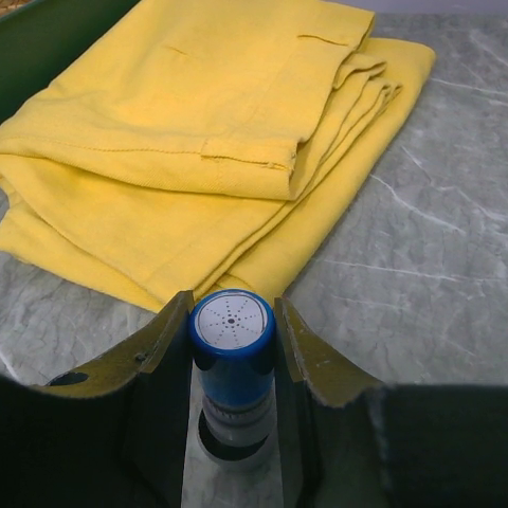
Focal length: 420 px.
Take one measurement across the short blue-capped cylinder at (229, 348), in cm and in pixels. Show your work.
True size: about 1.8 cm
Endpoints: (194, 348), (272, 348)
Size in pixels = 272 - 194 = 78 px
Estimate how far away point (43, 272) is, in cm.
25.5
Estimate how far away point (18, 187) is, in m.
0.264
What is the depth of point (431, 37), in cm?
36.8
